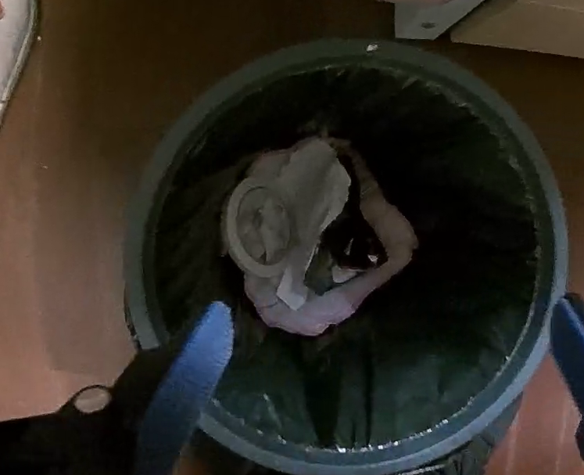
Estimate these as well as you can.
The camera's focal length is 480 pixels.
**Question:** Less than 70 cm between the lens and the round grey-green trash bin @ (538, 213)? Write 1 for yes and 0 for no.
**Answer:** 1

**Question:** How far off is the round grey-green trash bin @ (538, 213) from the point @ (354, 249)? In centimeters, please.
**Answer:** ~23.3 cm

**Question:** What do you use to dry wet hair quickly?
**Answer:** A hair dryer.

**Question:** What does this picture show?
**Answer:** A top-down view of a round, dark-lined bin with some crumpled trash inside, on a brown floor, with blue gripper tips at the edges.

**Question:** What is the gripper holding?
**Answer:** Nothing that can be seen.

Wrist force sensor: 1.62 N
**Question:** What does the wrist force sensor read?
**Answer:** The wrist force sensor reads 1.62 N.

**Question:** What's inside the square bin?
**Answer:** The bin is round; it holds some trash.

